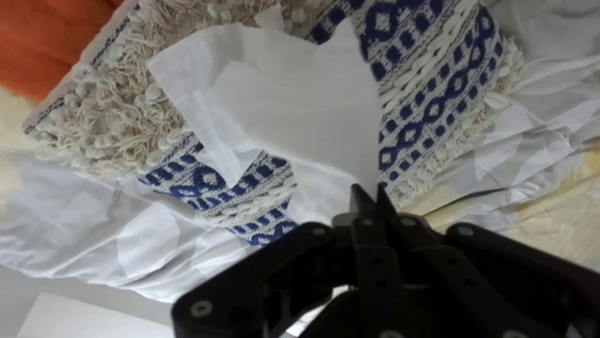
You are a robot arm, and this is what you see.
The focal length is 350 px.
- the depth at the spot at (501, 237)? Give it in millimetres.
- 115 mm
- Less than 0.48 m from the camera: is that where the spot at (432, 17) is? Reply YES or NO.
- YES
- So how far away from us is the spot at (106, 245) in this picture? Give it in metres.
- 0.554 m
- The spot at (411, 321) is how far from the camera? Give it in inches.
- 2.9 in
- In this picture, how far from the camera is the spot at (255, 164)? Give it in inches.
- 15.9 in
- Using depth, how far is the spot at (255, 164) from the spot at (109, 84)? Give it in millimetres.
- 165 mm
